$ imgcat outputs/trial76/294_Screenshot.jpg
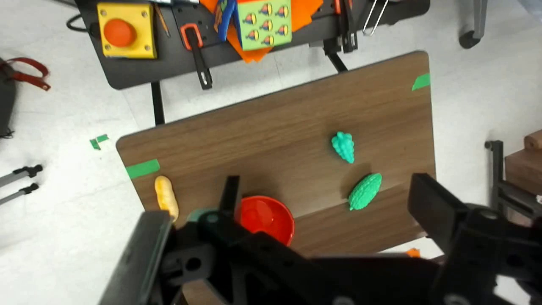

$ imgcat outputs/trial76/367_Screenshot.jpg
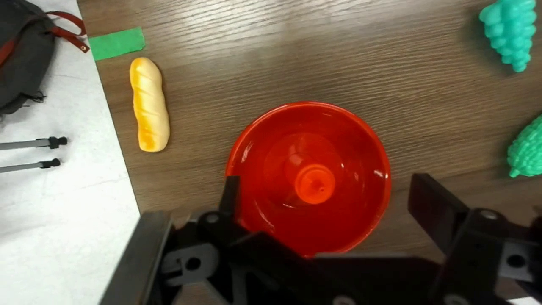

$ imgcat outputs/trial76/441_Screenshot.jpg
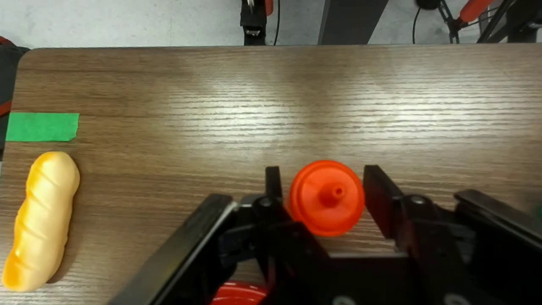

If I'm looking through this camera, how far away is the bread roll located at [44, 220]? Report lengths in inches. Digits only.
8.7
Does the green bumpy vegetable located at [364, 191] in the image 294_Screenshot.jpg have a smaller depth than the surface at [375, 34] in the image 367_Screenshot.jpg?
No
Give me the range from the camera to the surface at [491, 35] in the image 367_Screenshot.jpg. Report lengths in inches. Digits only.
12.0
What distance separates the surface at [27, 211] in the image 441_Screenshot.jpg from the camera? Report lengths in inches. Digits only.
8.6
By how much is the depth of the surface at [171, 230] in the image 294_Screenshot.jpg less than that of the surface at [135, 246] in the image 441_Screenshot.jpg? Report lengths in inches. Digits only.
5.0
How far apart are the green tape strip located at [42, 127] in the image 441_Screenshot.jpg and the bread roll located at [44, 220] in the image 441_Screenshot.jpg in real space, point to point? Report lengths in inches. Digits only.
3.2
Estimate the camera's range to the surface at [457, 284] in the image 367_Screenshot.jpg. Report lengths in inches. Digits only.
2.9
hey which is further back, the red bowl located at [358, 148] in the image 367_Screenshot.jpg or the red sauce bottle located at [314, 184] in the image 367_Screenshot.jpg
red bowl
